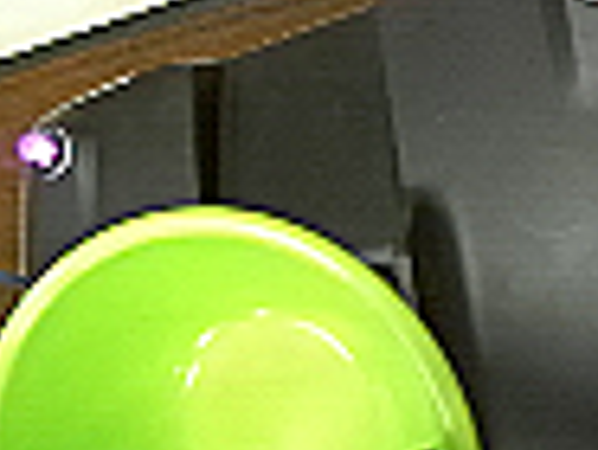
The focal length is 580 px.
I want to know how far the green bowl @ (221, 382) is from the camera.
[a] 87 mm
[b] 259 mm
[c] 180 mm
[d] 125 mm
c
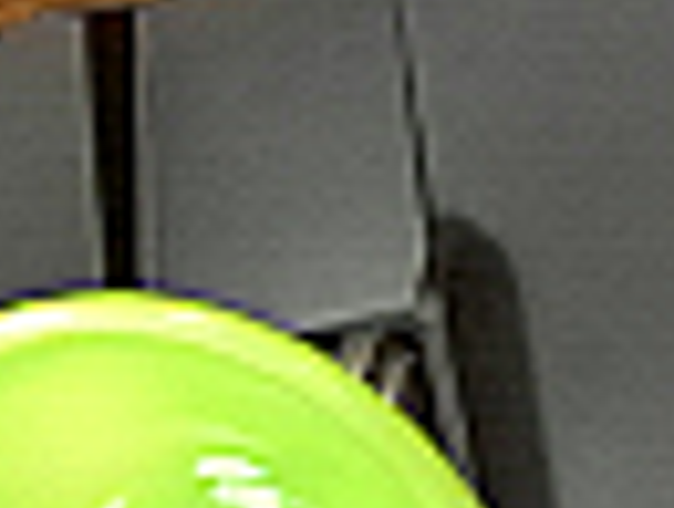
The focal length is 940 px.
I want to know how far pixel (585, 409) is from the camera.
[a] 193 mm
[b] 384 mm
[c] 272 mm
b
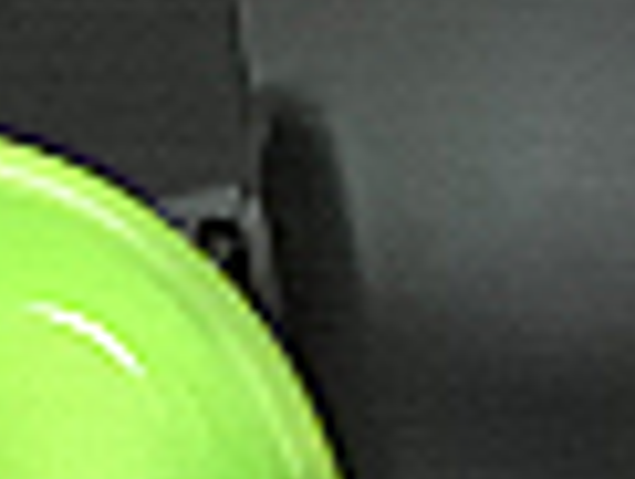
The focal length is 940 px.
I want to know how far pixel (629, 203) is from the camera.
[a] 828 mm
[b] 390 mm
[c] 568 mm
b
